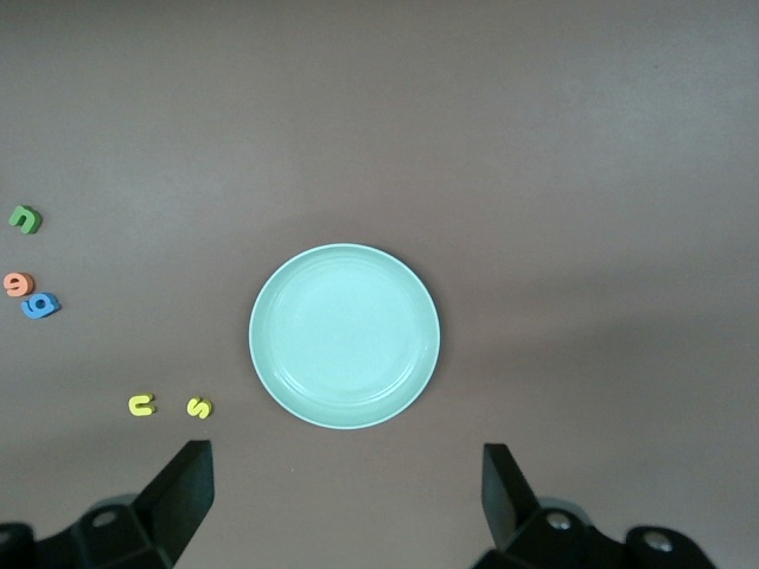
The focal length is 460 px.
The green plate located at (343, 336) sits on which side of the fingers, left or right?
Answer: left
what is distance of the green plate located at (343, 336) to the camera
[mm]
Answer: about 499 millimeters
